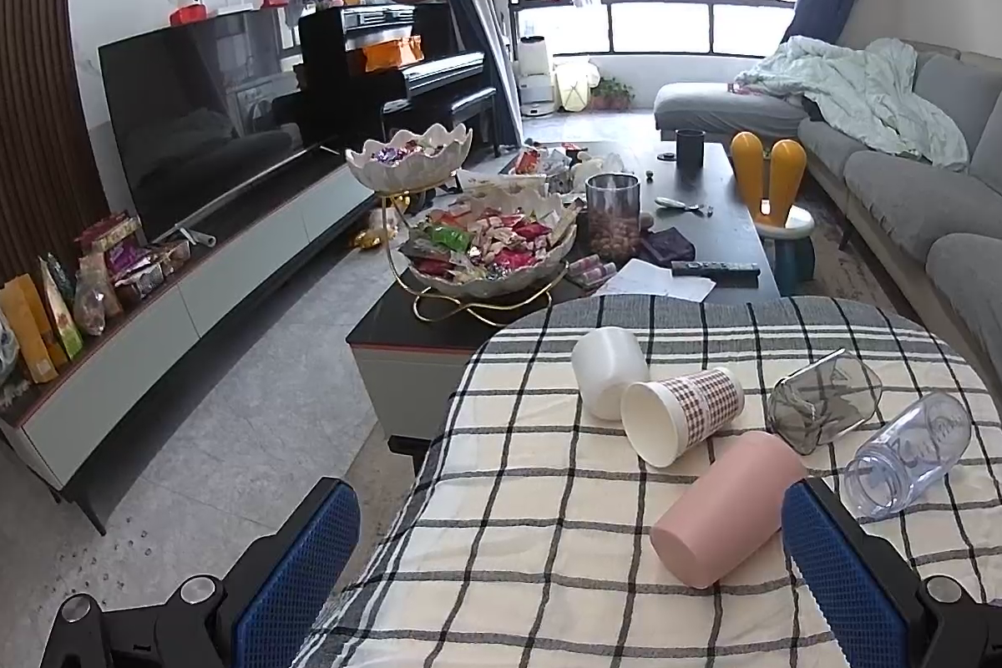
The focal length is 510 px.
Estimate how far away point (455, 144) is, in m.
0.66
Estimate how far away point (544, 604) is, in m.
0.32
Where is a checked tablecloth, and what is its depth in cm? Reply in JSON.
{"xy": [544, 655], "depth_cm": 28.8}
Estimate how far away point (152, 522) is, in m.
0.90
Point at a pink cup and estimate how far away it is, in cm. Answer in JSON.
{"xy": [723, 509], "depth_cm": 31.0}
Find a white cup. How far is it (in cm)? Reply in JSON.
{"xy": [609, 365], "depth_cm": 44.7}
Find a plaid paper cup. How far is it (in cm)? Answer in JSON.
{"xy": [681, 409], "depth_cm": 38.8}
